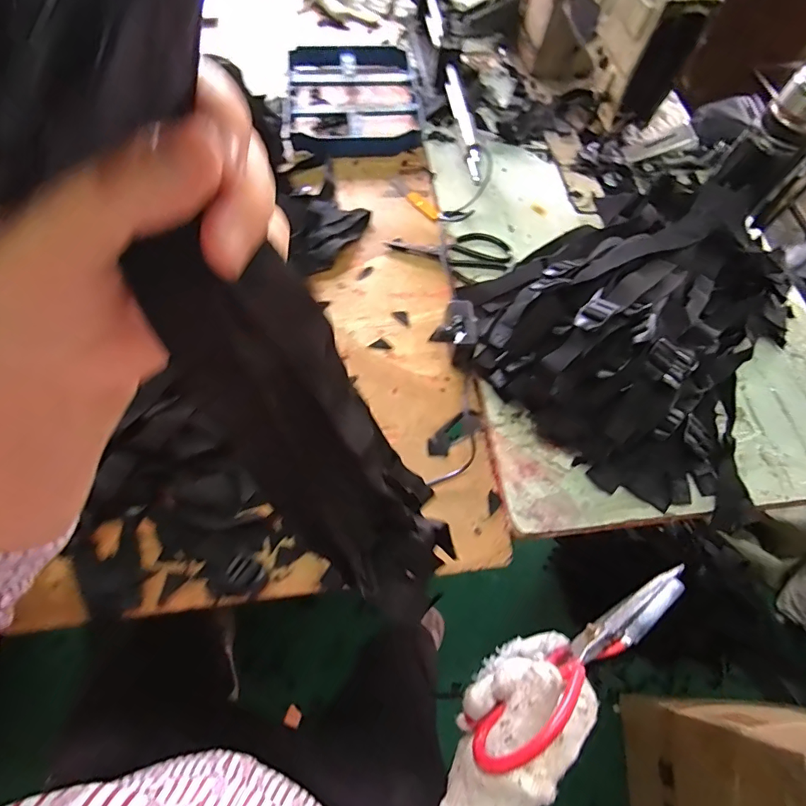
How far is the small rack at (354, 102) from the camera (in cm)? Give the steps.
Opposite edges: (286, 108), (420, 108)
True size across the view ≈ 23.1 cm
Size in pixels = 420 - 286 = 134 px
Focal length ≈ 450 px
Distance = focal length · true size / size in pixels = 450 · 23.1 / 134 = 77.6 cm
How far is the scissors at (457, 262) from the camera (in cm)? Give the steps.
Opposite edges: (391, 249), (501, 239)
True size across the view ≈ 16.1 cm
Size in pixels = √((501 - 391)² + (249 - 239)²) = 110 px
Distance = focal length · true size / size in pixels = 450 · 16.1 / 110 = 65.9 cm
